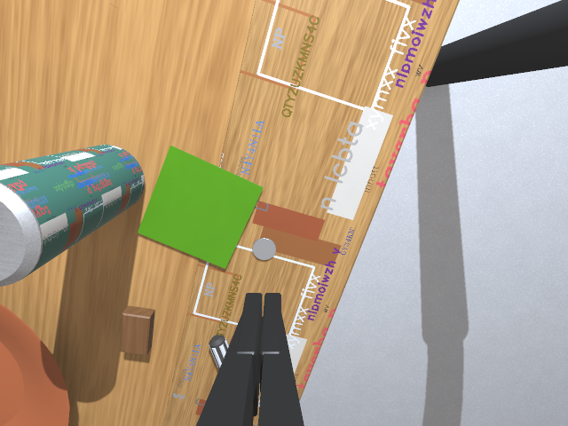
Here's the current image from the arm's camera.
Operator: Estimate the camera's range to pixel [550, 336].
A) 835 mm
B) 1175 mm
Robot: B) 1175 mm
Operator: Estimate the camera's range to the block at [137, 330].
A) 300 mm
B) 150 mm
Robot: A) 300 mm
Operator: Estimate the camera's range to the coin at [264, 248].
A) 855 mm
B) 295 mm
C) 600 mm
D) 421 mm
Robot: B) 295 mm
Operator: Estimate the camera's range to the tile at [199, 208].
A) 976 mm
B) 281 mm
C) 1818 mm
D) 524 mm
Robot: B) 281 mm
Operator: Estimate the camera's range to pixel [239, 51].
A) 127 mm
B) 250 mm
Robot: B) 250 mm
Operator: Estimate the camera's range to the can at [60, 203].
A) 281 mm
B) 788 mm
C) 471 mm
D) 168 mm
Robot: D) 168 mm
